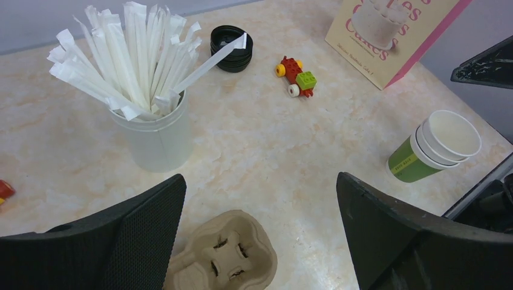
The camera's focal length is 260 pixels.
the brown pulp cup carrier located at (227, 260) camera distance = 360 mm.
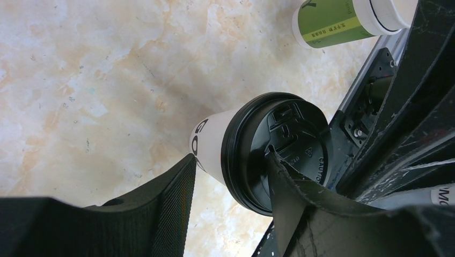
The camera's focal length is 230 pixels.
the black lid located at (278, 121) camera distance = 151 mm.
